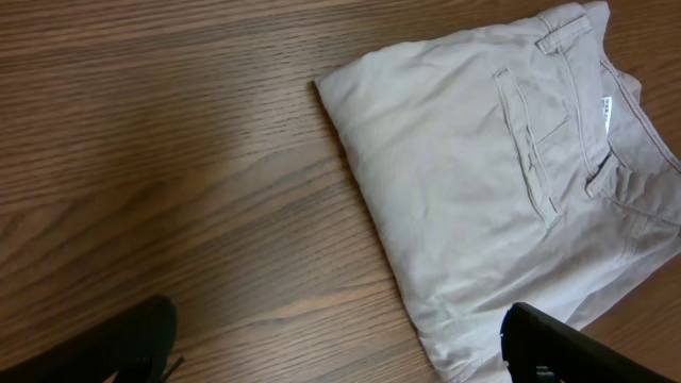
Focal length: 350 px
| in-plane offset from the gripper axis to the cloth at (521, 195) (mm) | right: 170, down: 73 |
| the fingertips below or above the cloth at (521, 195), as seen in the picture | below |
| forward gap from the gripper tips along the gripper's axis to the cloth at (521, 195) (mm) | 222 |
